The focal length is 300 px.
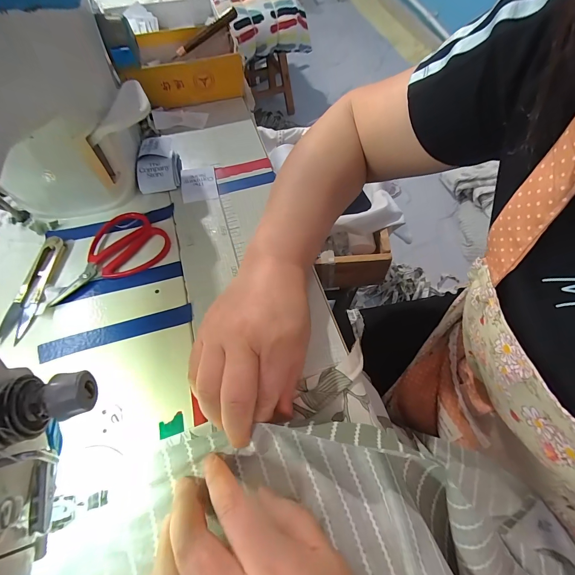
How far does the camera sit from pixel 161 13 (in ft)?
1.500

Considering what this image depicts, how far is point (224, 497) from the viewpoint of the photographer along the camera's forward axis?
0.579ft

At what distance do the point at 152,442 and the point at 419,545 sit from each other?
0.185 meters

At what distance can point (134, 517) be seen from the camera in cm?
19.3

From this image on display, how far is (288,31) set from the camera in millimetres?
1360

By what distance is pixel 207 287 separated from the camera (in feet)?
0.910

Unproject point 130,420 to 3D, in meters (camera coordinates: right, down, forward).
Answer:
(-0.117, 0.099, 0.225)

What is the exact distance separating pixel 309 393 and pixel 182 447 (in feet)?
0.316

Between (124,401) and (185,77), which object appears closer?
(124,401)

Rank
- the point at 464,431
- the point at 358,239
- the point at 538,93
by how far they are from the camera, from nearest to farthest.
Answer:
1. the point at 538,93
2. the point at 464,431
3. the point at 358,239

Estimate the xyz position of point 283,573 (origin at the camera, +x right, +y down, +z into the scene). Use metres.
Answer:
(-0.002, 0.144, 0.153)

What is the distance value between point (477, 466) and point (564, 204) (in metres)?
0.311

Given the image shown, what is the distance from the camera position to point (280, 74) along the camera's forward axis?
1.864 m

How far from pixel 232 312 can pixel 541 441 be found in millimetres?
238

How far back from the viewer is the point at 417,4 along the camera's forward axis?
2.066m

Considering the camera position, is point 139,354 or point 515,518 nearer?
point 139,354

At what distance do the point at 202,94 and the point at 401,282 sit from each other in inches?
33.96

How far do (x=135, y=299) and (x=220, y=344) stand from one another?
129 mm

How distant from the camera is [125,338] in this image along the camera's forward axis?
0.254 m

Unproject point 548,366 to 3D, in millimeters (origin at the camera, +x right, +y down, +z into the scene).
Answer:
(183, 56, 213)

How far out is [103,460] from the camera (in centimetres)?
21.2

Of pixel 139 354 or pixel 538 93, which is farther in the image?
pixel 139 354

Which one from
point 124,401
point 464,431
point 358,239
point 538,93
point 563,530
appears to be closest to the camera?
point 538,93
